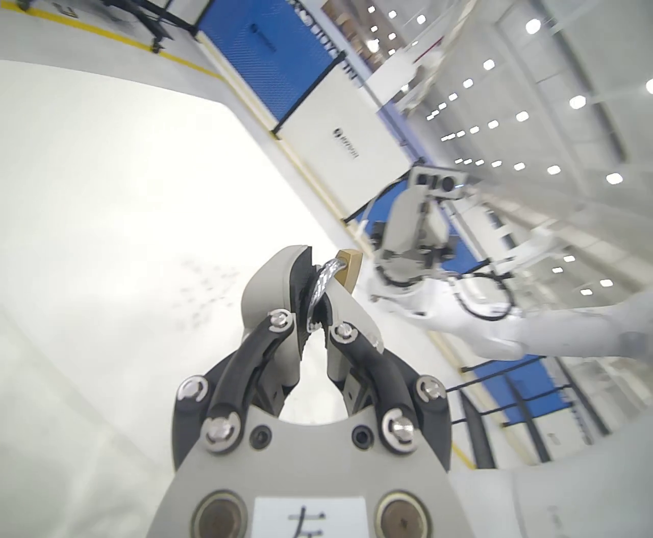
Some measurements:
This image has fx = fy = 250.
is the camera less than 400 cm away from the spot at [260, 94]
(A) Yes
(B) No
A
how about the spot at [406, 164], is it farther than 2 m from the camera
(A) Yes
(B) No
A
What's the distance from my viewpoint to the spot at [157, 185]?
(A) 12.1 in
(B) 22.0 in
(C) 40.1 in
A
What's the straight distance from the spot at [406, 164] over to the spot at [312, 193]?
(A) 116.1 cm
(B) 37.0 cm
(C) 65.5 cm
A
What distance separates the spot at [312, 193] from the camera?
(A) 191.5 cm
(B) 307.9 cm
B
